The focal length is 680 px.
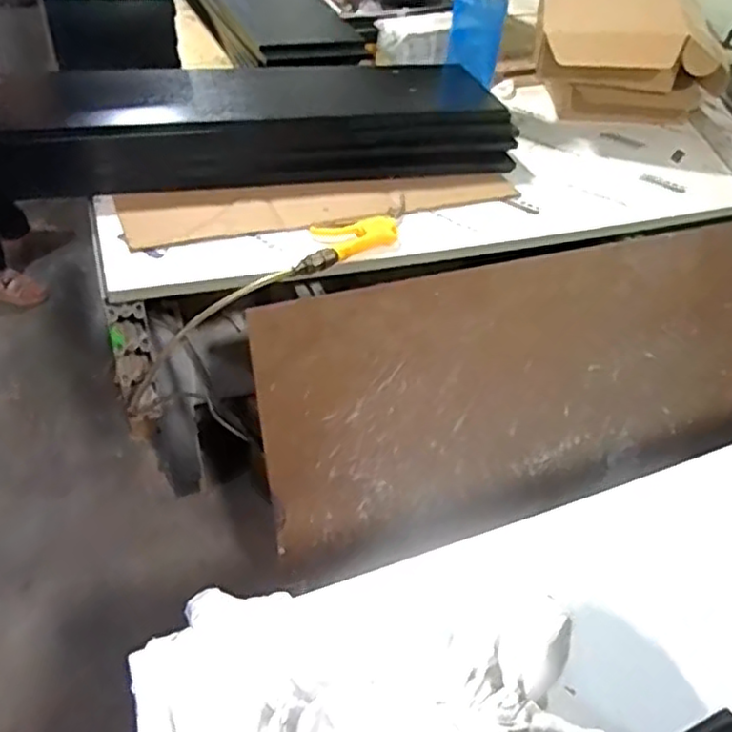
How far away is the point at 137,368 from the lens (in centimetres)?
100.5

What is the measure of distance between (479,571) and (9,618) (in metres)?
1.254

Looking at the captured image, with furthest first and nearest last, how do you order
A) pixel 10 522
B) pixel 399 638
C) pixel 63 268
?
pixel 63 268, pixel 10 522, pixel 399 638

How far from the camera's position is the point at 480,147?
46.88 inches

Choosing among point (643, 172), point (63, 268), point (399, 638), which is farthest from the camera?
point (63, 268)

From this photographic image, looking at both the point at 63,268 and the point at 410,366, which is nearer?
the point at 410,366

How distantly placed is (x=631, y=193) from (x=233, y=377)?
2.923 ft

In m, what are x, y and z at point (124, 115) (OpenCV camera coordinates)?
(-0.367, -0.381, 1.036)

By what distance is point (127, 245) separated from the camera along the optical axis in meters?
0.960

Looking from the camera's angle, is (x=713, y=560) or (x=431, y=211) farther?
(x=431, y=211)

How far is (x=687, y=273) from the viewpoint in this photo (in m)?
1.266

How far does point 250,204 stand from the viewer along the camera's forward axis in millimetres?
1058

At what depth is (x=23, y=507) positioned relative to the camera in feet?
5.610

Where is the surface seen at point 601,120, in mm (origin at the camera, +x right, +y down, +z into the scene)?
(485, -505, 1402)

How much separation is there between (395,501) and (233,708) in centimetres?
78.3

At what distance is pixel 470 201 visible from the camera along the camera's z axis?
3.676ft

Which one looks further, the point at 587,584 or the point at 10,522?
the point at 10,522

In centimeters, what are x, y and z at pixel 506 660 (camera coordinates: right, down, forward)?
(10.2, 21.4, 49.5)

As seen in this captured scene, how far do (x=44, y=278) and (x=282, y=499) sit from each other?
5.501 feet

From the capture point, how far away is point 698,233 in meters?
1.228

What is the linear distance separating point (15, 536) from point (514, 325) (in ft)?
4.290

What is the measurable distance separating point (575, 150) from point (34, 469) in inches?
59.05

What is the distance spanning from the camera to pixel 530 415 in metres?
1.270
